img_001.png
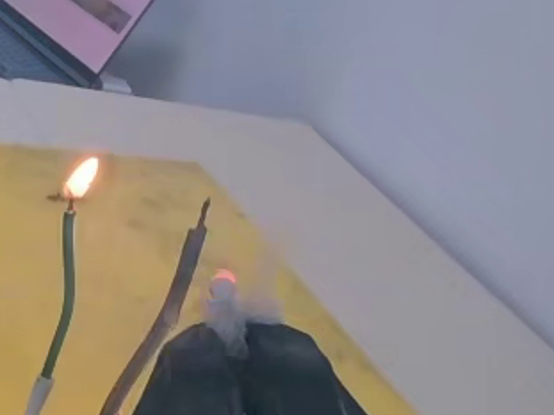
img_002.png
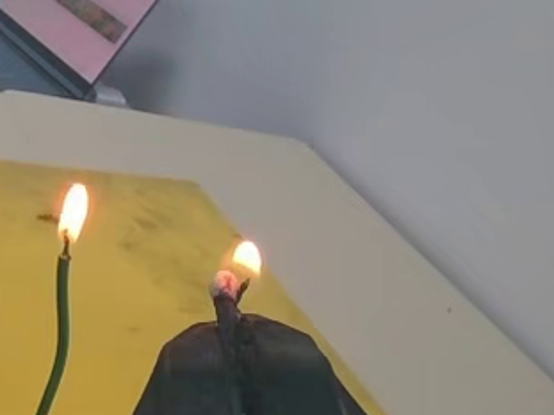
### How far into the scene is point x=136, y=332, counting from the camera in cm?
39.1 cm

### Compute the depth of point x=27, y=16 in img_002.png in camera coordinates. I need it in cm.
124.2 cm

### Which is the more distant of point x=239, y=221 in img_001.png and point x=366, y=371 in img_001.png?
Point x=239, y=221 in img_001.png

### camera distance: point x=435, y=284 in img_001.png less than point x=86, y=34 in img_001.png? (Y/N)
Y

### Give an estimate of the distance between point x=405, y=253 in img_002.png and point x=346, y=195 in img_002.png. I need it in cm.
10.6 cm

